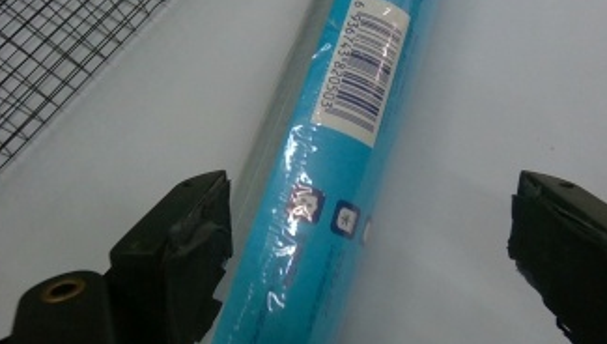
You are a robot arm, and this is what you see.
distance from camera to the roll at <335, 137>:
14.2 centimeters
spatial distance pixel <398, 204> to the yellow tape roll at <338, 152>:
Yellow tape roll not visible
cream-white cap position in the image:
No cream-white cap in this image
